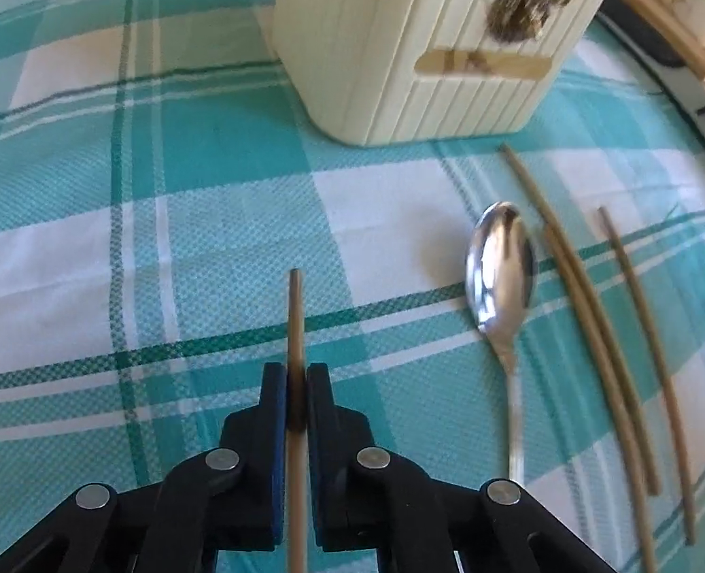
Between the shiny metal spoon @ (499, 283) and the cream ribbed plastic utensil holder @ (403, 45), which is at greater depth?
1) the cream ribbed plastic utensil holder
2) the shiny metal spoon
2)
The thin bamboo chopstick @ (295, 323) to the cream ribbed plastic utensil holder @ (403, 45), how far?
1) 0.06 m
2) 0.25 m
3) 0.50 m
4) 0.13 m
4)
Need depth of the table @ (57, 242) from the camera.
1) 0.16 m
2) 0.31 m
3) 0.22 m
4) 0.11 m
1)
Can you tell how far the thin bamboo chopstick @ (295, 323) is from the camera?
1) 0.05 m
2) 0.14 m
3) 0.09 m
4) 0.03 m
2)
